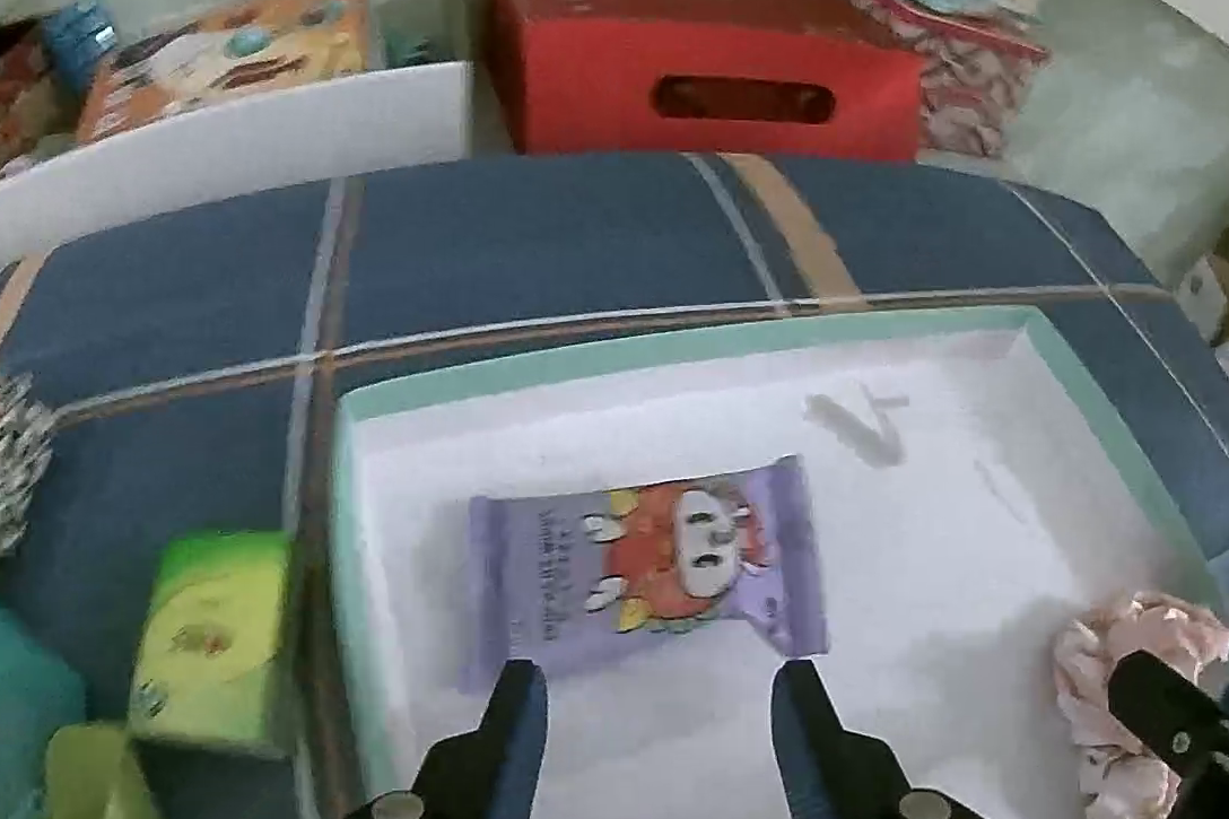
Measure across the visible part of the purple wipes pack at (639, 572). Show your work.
True size ≈ 9.7 cm
Endpoints: (474, 591), (816, 553)
Size in pixels = √((816 − 474)² + (591 − 553)²) = 344 px
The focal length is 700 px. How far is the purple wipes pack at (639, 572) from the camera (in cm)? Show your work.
Depth = focal length × true size ÷ size in pixels = 700 × 9.7 ÷ 344 = 19.7 cm
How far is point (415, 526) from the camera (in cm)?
21.0
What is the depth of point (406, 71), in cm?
32.7
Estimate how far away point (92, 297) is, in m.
0.254
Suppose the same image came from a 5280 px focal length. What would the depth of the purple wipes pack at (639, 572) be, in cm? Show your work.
Depth = focal length × true size ÷ size in pixels = 5280 × 9.7 ÷ 344 = 148.9 cm
